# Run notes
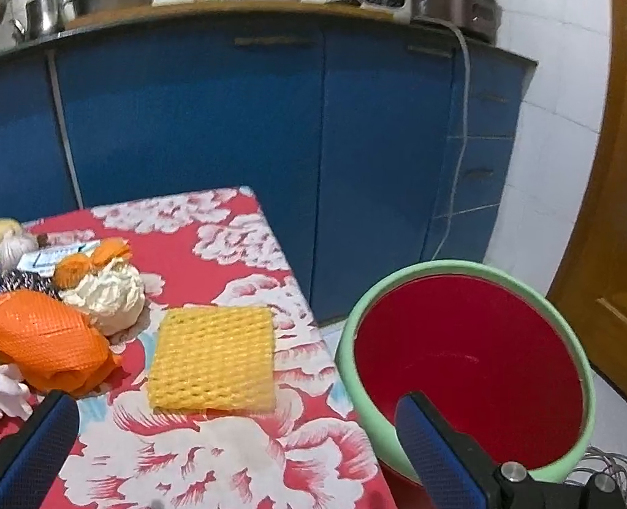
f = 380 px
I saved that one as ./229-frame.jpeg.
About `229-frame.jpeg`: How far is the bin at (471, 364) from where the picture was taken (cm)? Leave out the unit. 41.4
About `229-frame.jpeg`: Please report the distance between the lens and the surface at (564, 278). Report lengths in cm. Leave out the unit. 100.9
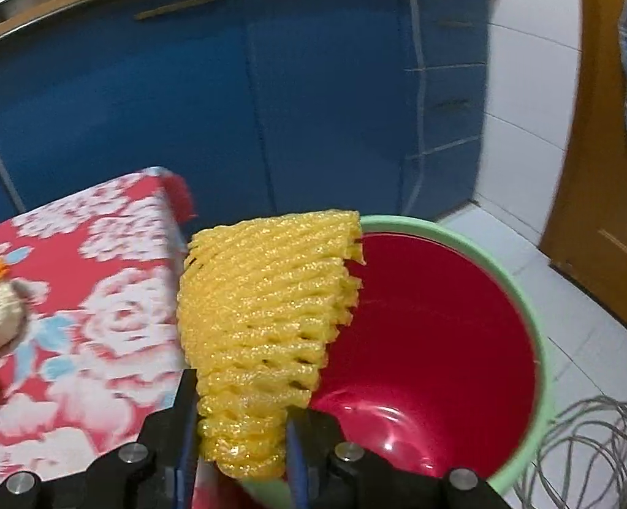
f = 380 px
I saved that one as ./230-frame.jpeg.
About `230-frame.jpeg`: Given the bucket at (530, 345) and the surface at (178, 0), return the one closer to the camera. bucket at (530, 345)
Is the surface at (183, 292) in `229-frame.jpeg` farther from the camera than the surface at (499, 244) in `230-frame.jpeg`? no
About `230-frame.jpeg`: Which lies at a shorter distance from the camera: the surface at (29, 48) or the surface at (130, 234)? surface at (130, 234)
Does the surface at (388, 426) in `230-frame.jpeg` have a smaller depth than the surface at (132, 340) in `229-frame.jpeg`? no
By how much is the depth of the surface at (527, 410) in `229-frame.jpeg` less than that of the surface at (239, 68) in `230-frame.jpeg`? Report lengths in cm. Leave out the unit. 25.5
